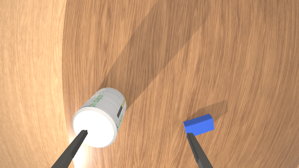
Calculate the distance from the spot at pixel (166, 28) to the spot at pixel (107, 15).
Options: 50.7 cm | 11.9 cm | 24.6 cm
11.9 cm
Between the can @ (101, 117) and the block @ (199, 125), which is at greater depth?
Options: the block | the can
the block
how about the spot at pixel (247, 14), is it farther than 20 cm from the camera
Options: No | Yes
Yes
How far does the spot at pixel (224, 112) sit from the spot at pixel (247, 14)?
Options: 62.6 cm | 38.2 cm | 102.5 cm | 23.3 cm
23.3 cm
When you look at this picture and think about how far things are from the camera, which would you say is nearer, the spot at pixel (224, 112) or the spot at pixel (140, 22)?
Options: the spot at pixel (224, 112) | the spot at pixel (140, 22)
the spot at pixel (140, 22)
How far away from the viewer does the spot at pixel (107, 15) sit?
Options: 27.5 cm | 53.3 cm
27.5 cm
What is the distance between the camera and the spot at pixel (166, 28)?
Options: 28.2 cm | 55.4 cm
28.2 cm
